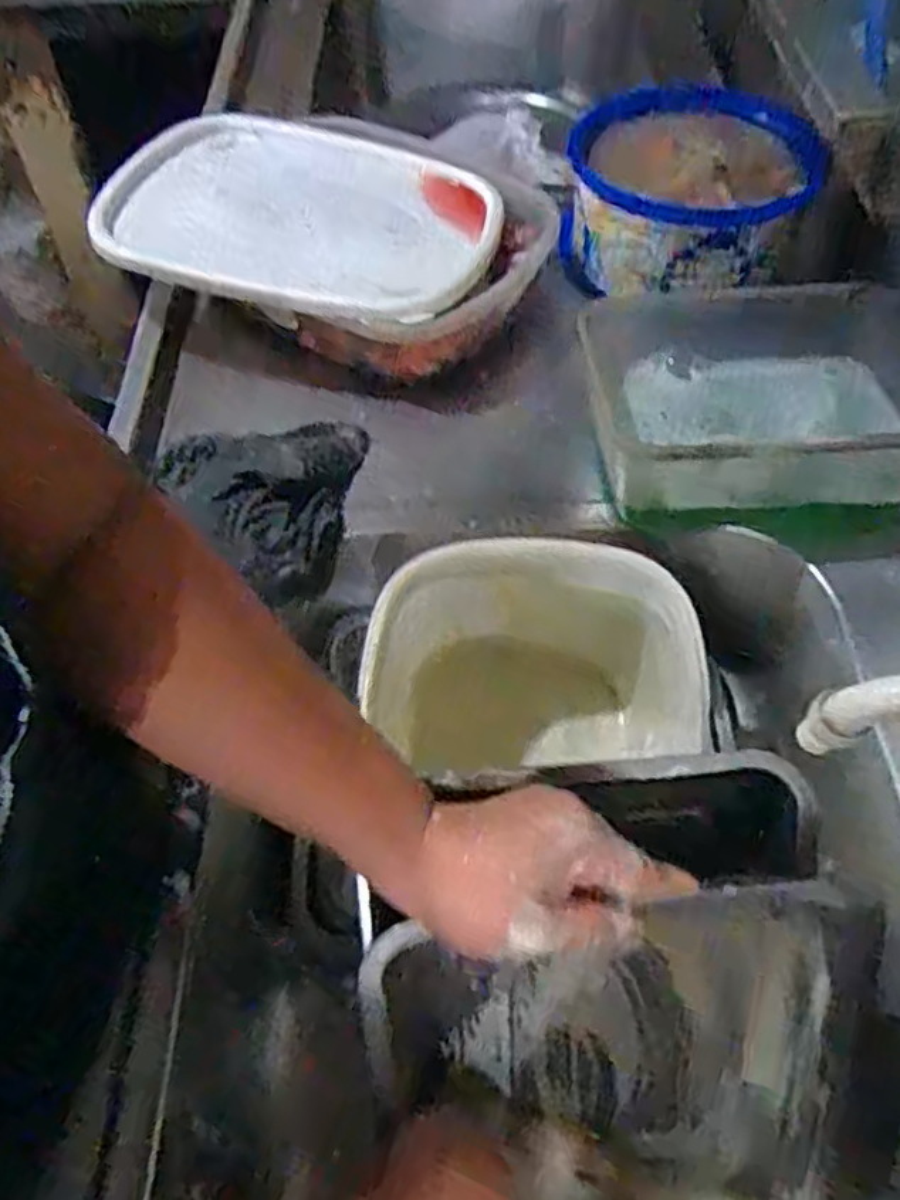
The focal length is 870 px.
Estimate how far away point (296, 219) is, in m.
0.76
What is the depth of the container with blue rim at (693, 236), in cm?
81.9
